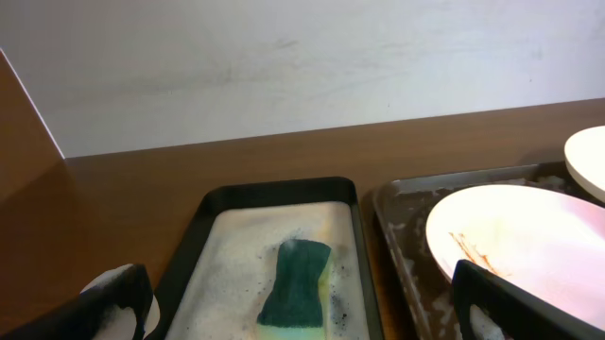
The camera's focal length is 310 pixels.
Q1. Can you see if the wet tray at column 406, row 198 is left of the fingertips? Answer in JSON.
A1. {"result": false}

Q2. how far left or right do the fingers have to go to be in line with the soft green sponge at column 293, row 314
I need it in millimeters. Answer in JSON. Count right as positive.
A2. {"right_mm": -7}

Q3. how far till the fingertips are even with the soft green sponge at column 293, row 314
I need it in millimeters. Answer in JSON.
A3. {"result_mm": 91}

